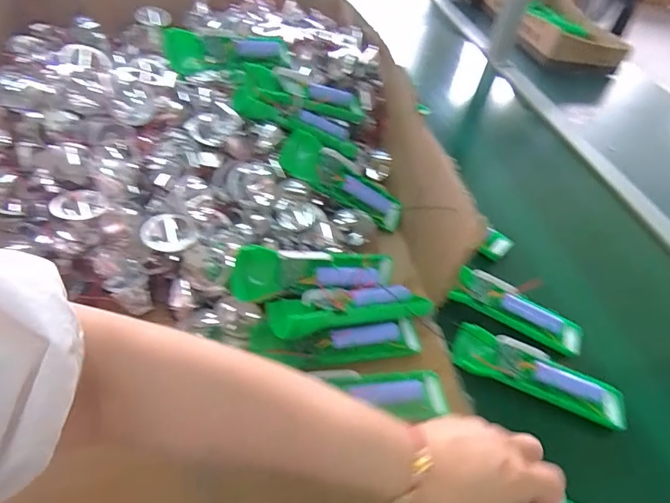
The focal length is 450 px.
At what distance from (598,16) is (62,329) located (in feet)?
4.723

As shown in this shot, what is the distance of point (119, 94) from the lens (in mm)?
415

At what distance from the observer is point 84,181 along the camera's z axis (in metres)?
0.402

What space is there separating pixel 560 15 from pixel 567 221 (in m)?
0.510

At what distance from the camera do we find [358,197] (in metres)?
0.511

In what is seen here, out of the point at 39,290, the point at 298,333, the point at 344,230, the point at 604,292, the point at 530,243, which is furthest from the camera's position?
the point at 530,243

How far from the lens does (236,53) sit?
1.611 ft

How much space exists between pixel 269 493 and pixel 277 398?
122 millimetres

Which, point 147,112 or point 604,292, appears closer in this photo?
point 147,112

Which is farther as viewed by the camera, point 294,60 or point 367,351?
point 294,60

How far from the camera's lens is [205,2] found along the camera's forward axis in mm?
623

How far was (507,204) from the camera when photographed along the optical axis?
1.250 m

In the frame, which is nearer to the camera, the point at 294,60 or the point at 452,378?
the point at 452,378

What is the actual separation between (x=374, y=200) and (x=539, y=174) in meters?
0.864

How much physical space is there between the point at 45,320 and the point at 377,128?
47.7 centimetres

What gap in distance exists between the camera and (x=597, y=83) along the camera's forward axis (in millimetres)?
984

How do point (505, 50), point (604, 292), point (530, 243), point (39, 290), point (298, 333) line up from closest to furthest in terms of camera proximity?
point (39, 290) < point (298, 333) < point (505, 50) < point (604, 292) < point (530, 243)

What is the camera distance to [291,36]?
55.6cm

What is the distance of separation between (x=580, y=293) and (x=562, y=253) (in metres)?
0.119

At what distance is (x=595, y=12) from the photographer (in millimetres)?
1173

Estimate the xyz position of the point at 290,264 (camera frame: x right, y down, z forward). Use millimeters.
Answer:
(-40, 12, 399)

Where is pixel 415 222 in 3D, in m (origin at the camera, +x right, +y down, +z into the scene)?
(0.088, -0.032, 0.487)

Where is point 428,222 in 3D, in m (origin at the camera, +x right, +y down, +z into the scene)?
(0.098, -0.030, 0.467)
